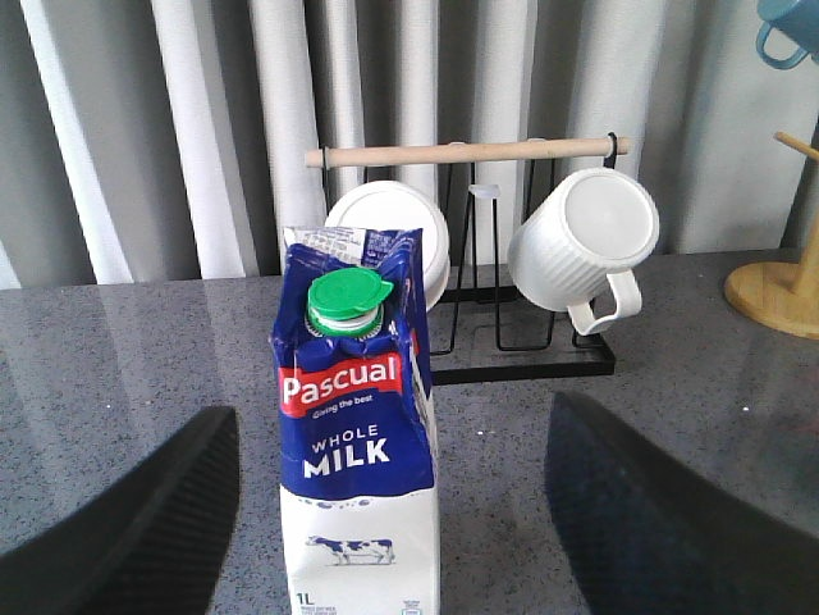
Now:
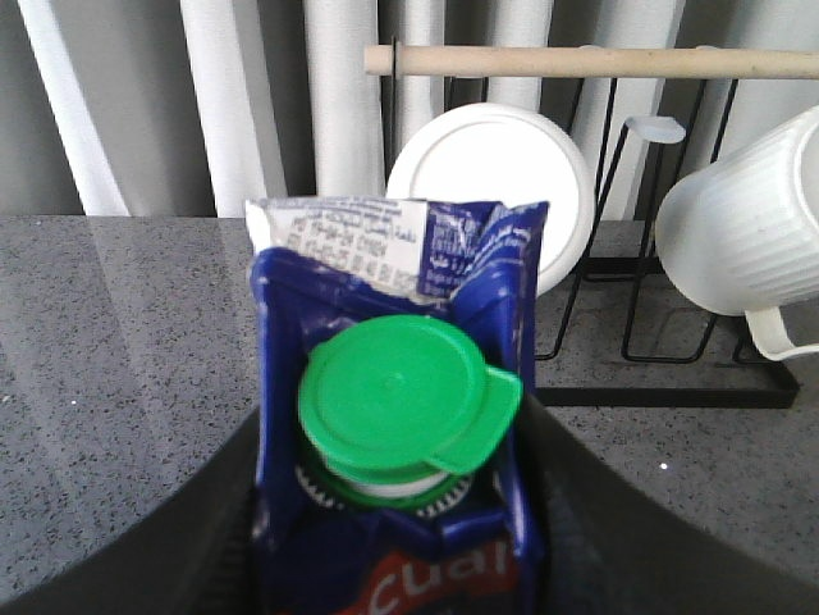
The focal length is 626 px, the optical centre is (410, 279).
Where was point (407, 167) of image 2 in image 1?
[333, 220]
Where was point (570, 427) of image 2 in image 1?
[461, 395]
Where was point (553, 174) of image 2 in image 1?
[424, 222]
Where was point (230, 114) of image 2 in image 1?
[213, 200]
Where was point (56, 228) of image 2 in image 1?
[77, 294]
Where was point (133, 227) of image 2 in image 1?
[138, 290]
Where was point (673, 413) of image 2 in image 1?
[532, 382]
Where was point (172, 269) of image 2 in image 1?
[171, 316]
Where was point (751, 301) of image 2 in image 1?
[566, 297]
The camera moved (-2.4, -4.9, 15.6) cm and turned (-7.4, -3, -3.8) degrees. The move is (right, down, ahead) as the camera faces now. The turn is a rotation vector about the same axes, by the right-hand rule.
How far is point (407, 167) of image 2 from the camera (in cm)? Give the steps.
In image 1: (333, 220)
Lens distortion: small
Without the rotation = (333, 220) rotated by (7.4, 3, 3.8) degrees = (372, 133)
Parallax in x = 372 − 407 = -35 px
Pixels from centre = 372 − 410 = -38 px
Depth = (focal length × move right − pixels from centre × move ahead) ÷ parallax = (626 × (-2.4) − (-38) × 15.6) ÷ (-35) = (-1502.4 − (-592.8)) ÷ (-35) = -909.6 ÷ (-35) = 26.0 cm
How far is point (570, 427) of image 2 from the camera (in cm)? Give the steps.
In image 1: (461, 395)
Lens distortion: small
Without the rotation = (461, 395) rotated by (7.4, 3, 3.8) degrees = (488, 317)
Parallax in y = 317 − 427 = -110 px
Pixels from centre = 317 − 279 = 38 px
Depth = (focal length × move down − pixels from centre × move ahead) ÷ parallax = (626 × (-4.9) − 38 × 15.6) ÷ (-110) = (-3067.4 − 592.8) ÷ (-110) = -3660.2 ÷ (-110) = 33.3 cm
